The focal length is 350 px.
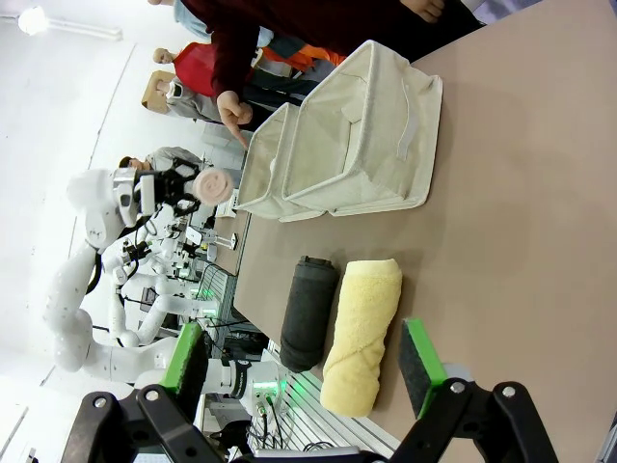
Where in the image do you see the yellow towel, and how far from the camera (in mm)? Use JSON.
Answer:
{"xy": [361, 333], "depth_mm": 440}

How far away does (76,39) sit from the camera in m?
3.50

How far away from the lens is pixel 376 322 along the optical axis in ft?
1.44

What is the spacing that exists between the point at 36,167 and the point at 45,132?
0.46 m

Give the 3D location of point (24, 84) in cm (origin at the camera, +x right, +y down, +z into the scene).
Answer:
(-378.5, -204.8, 321.5)

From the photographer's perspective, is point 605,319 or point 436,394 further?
point 605,319

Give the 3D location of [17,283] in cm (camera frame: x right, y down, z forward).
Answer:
(-363.2, 55.5, 327.0)

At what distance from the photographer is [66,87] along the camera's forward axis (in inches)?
137.86

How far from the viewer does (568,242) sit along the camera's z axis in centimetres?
27.4

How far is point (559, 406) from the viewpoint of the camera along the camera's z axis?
0.772 feet

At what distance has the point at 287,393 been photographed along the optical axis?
39.62 inches

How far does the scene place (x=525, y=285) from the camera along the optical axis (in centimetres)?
31.1

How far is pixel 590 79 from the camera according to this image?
25.9 centimetres

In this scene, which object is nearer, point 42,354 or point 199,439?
point 199,439

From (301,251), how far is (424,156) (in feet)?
1.46

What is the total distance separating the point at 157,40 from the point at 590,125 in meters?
4.98

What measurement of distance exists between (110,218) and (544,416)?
805 millimetres

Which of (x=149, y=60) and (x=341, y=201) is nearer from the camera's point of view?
(x=341, y=201)

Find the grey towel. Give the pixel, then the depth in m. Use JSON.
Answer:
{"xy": [307, 313], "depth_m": 0.595}
